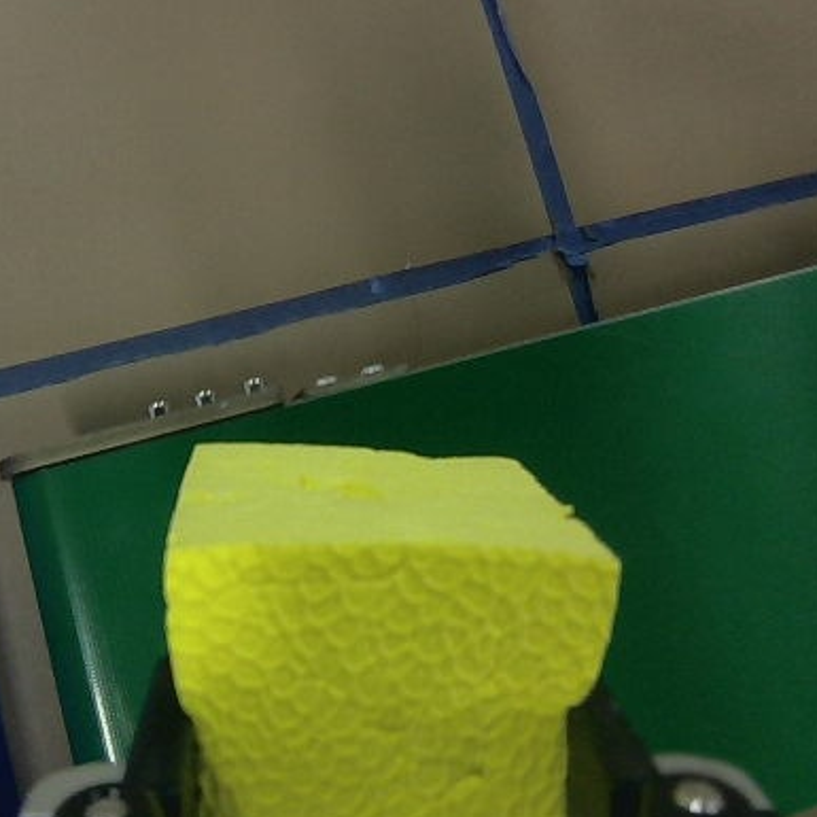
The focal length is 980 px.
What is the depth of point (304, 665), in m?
0.130
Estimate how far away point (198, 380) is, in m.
0.347
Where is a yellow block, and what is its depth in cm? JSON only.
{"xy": [393, 618], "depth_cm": 12.9}
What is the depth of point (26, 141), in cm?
35.5
